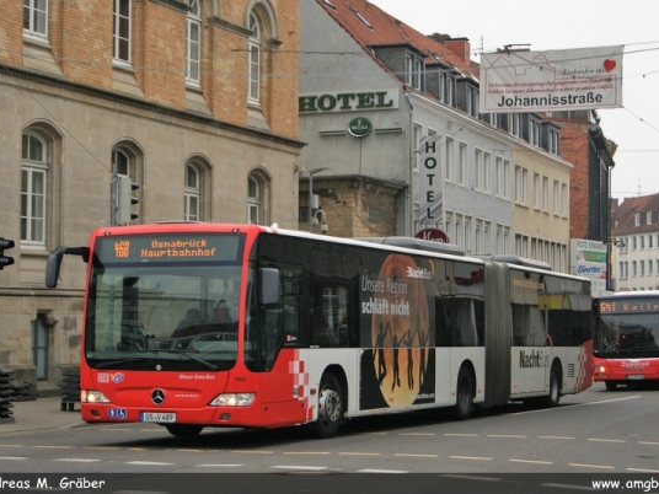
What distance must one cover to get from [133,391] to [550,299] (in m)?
14.5

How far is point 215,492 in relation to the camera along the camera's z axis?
471 inches

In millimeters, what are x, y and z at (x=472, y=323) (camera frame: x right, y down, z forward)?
(2578, 1383, 24853)

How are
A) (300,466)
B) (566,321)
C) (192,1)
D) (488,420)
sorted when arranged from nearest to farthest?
(300,466)
(488,420)
(566,321)
(192,1)

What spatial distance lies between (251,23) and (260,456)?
85.5 ft

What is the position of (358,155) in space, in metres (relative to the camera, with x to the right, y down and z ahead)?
(1.14, -3.61, 54.38)

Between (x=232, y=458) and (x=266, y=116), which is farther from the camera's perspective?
(x=266, y=116)

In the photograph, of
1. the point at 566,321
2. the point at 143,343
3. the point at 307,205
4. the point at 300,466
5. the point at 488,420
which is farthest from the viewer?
the point at 307,205

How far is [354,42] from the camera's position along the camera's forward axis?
178 feet

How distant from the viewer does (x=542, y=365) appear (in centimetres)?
2911

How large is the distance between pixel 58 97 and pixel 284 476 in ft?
63.7

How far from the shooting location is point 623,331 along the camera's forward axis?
136 ft

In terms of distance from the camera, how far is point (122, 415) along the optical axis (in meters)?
17.3

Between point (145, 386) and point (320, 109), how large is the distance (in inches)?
1487

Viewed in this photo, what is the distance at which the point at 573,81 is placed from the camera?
2802 centimetres

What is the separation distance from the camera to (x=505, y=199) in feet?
222

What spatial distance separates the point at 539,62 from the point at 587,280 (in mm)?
6627

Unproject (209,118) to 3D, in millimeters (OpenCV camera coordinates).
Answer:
(-3225, -3456, 37114)

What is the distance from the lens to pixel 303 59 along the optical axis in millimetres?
54903

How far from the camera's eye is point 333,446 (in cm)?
1747

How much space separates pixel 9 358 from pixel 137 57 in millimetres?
9026

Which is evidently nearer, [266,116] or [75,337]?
[75,337]

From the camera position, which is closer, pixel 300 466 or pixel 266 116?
pixel 300 466
